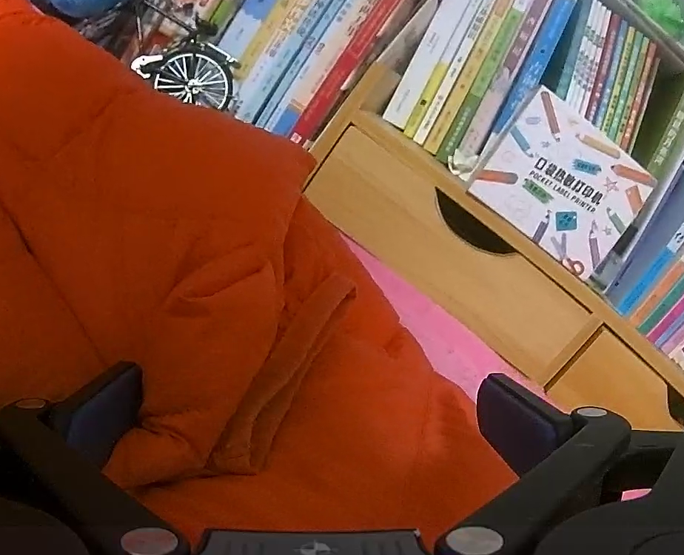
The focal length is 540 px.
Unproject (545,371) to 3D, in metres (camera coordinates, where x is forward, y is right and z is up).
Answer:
(0.394, 0.152, -0.071)

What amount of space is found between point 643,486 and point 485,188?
31.2 centimetres

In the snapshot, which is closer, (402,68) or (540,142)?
(540,142)

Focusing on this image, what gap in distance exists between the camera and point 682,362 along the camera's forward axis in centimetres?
40.5

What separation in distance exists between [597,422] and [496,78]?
1.259ft

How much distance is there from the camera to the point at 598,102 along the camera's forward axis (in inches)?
15.93

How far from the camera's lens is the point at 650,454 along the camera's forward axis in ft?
0.265

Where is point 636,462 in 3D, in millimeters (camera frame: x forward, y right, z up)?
(81, 50, -32)

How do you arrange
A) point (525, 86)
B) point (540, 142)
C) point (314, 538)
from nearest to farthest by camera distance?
point (314, 538) → point (540, 142) → point (525, 86)

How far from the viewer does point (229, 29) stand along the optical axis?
42.9cm

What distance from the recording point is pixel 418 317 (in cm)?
37.1

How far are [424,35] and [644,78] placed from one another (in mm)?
191

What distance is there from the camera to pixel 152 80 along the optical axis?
15.88 inches

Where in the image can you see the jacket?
[7, 198]

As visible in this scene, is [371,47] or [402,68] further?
[402,68]

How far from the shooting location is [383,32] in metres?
0.372

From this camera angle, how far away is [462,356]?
0.367 m

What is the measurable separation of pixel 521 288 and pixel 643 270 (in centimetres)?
10.8
